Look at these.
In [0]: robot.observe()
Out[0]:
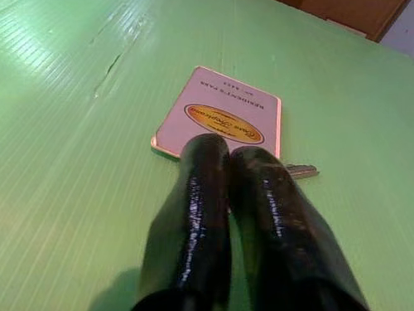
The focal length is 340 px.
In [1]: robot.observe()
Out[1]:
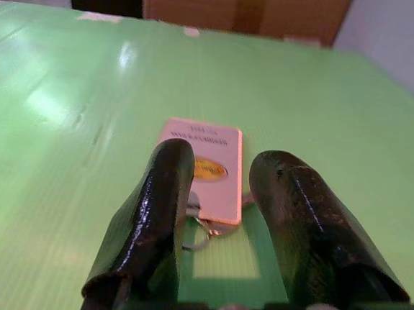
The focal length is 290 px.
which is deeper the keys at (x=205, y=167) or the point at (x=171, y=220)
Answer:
the keys at (x=205, y=167)
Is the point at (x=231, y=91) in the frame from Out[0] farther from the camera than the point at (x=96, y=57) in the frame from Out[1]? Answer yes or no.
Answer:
no
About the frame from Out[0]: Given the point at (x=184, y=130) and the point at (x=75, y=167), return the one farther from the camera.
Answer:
the point at (x=184, y=130)
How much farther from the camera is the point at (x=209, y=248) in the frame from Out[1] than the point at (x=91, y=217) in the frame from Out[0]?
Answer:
2.9 cm
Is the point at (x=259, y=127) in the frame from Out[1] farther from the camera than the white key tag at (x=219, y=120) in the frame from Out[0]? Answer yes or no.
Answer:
yes
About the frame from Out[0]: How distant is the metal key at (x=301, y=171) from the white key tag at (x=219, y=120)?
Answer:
approx. 4.9 cm
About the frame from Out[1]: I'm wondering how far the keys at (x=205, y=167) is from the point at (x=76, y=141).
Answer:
approx. 8.7 cm
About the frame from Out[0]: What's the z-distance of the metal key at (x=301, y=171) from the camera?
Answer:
approx. 17.2 cm
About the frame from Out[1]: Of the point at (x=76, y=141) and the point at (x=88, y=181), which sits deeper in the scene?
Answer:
the point at (x=76, y=141)
